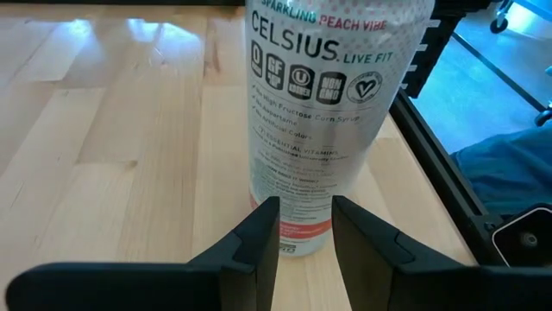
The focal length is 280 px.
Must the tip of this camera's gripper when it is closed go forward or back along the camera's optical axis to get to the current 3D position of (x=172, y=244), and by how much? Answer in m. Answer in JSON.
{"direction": "forward", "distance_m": 0.070}

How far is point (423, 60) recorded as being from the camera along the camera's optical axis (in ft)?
1.721

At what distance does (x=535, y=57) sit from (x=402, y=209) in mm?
2320

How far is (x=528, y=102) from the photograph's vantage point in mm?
1464

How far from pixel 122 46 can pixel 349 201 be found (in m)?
0.344

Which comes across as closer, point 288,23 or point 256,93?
point 288,23

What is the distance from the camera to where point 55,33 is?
1.107 ft

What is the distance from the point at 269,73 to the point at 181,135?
0.172m

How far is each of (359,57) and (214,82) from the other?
0.785 feet

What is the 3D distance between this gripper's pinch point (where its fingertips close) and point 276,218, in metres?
0.027

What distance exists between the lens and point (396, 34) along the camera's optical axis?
0.076 metres

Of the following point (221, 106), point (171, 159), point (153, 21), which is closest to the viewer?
point (171, 159)

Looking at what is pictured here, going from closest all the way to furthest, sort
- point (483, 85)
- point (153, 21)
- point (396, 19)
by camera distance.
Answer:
point (396, 19) → point (153, 21) → point (483, 85)

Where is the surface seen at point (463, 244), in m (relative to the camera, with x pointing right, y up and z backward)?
(0.130, -0.060, -0.193)

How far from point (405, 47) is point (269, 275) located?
0.250ft

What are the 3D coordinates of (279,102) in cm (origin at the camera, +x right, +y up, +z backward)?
(0.0, 1.9, -9.6)

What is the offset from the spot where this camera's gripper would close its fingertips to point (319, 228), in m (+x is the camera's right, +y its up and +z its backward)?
(0.012, -0.018, -0.040)

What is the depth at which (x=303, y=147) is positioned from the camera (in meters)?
0.106

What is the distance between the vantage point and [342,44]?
0.251ft

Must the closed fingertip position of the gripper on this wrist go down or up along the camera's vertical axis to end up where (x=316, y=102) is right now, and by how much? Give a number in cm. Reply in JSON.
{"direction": "up", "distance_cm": 3.7}

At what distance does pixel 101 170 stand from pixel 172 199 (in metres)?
0.063

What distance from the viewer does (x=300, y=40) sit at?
77mm

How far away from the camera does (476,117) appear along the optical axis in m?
1.345

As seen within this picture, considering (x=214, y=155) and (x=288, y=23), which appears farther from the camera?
(x=214, y=155)

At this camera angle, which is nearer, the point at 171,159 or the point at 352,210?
the point at 352,210

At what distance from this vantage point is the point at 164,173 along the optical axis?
8.45 inches

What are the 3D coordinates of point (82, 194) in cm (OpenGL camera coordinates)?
(-14.0, -2.6, -19.7)
